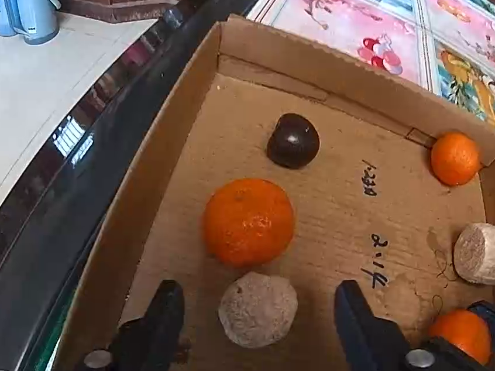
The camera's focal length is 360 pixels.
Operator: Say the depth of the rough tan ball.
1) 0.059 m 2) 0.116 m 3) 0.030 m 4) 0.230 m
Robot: 2)
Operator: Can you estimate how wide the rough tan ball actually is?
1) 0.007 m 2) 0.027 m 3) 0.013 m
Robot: 2)
